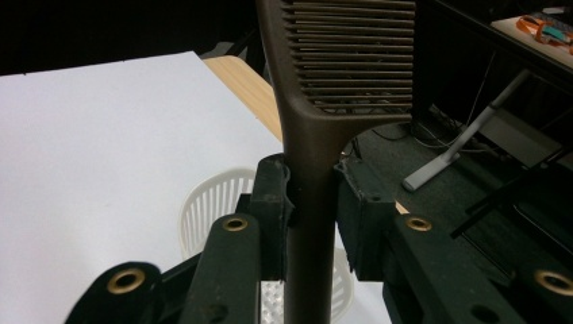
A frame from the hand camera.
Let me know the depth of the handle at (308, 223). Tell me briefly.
Roughly 9.5 centimetres from the viewpoint.
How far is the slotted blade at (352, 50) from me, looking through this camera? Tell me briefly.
Close to 9.0 centimetres.
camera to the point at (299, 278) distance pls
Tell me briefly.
About 9.8 centimetres.
